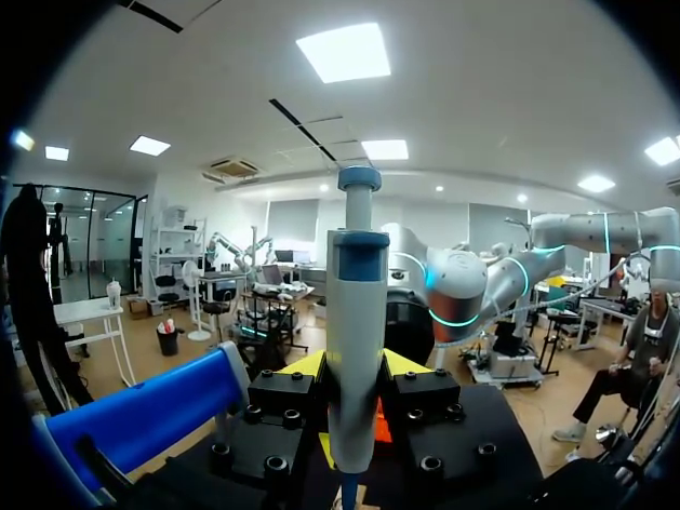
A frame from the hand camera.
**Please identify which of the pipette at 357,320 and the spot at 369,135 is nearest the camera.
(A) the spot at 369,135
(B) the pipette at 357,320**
(B) the pipette at 357,320

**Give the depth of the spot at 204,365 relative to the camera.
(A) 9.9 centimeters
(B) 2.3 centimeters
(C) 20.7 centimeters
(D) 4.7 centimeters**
(C) 20.7 centimeters

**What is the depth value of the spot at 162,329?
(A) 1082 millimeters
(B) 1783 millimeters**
(B) 1783 millimeters

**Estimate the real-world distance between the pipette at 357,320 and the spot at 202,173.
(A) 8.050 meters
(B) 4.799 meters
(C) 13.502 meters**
(B) 4.799 meters

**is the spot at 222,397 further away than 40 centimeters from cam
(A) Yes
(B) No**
(B) No

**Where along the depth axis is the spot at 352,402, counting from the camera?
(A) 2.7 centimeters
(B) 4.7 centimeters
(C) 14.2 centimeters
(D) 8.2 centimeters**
(D) 8.2 centimeters

